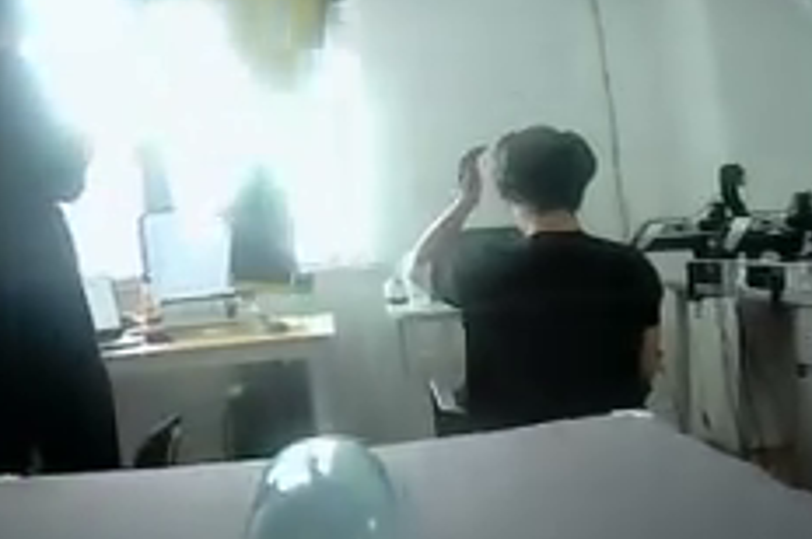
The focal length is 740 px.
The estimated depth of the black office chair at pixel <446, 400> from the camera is 1774 millimetres.
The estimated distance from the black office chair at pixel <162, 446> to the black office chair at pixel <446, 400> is 683 millimetres.
